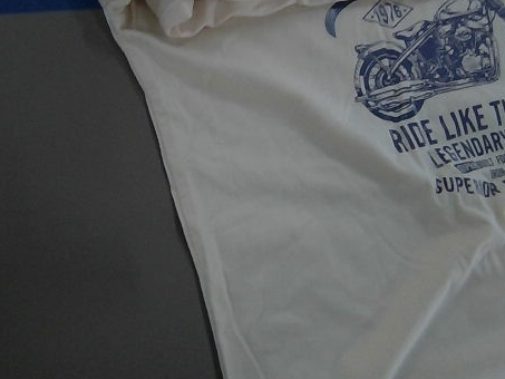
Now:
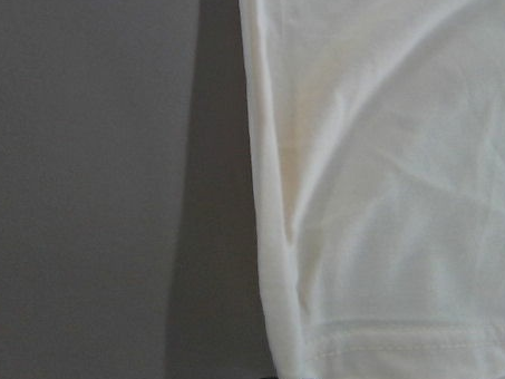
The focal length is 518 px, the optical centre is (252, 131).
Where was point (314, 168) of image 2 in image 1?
out of view
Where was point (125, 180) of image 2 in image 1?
out of view
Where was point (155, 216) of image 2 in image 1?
out of view
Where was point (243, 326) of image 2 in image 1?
out of view
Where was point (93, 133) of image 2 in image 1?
out of view
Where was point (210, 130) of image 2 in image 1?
out of view
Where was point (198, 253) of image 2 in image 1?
out of view
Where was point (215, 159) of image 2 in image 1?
out of view
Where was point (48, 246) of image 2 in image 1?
out of view
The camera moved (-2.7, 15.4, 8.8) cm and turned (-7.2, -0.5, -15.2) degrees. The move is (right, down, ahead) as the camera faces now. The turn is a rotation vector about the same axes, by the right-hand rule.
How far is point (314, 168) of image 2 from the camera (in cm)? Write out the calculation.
Match in image 1: out of view, so can't triangulate
Depth ≈ 19.2 cm
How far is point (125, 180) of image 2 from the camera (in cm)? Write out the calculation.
Match in image 1: out of view, so can't triangulate
Depth ≈ 17.6 cm
